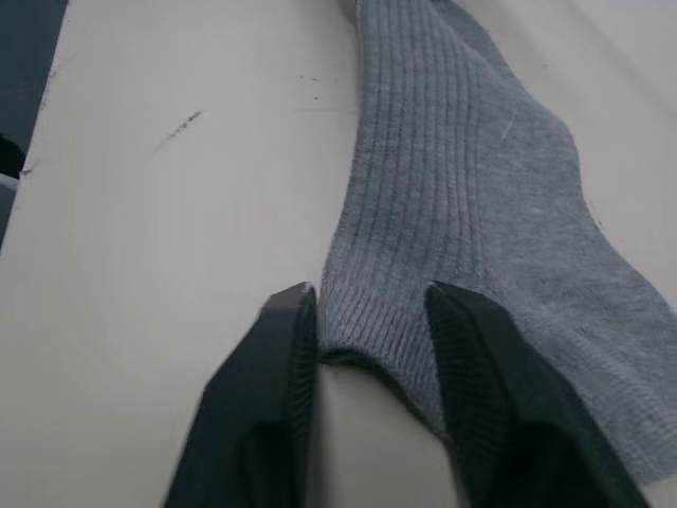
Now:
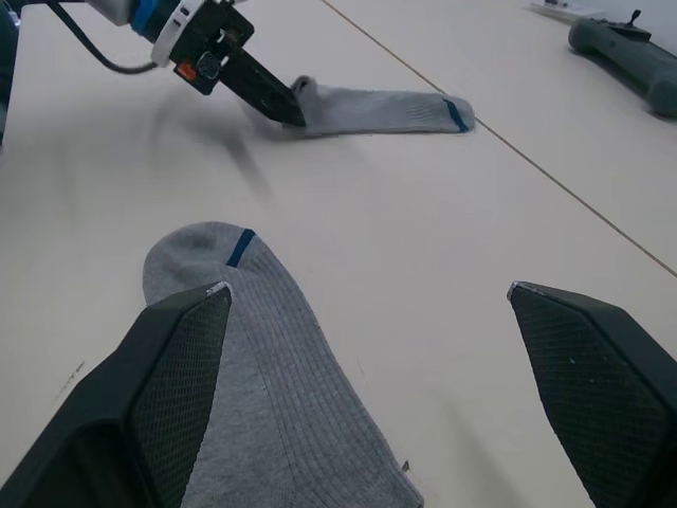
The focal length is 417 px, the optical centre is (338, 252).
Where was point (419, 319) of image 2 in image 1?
[650, 177]
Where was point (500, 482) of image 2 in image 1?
out of view
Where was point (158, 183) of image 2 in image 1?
out of view
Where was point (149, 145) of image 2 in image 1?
out of view
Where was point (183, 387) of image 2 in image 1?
on the gripper
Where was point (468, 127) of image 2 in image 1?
out of view
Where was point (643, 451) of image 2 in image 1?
on the gripper
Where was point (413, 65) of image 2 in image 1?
out of view
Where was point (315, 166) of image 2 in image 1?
out of view
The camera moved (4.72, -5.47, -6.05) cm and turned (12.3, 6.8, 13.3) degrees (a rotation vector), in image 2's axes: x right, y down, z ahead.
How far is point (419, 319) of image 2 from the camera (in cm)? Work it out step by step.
In image 1: (650, 177)
Lens distortion: small
Without the rotation = (650, 177) rotated by (-12.3, -6.8, -13.3) degrees = (559, 212)
Parallax in x = 559 - 419 = 140 px
Pixels from centre = 559 - 338 = 221 px
Depth = (focal length × move right - pixels from centre × move ahead) / parallax = (417 × 4.72 - 221 × (-6.05)) / 140 = (1968.24 - (-1337.05)) / 140 = 3305.29 / 140 = 23.6 cm
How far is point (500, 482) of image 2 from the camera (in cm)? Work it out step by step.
In image 1: out of view, so can't triangulate
Depth by eye ≈ 17.4 cm
